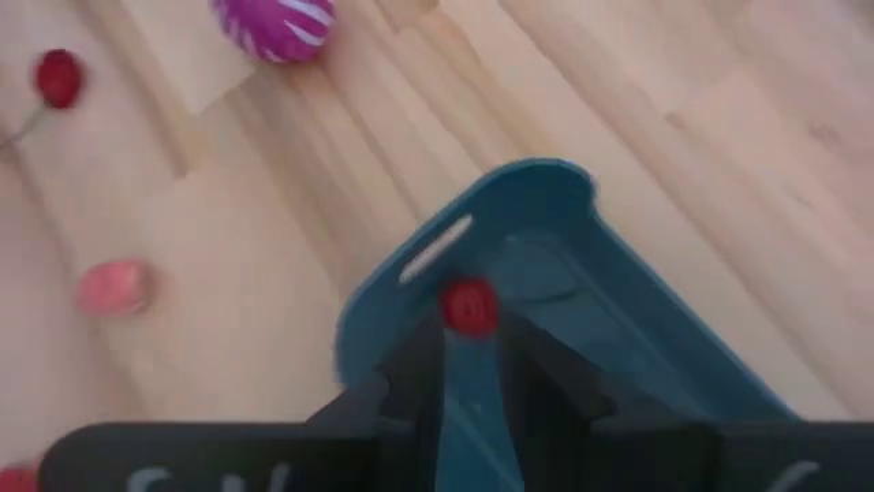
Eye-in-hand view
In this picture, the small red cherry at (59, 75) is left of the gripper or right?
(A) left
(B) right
A
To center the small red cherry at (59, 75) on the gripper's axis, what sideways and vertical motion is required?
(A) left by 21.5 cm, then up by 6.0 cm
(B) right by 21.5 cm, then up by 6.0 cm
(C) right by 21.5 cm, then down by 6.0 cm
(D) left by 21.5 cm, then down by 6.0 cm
A
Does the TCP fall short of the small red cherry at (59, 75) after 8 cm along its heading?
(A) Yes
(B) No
A
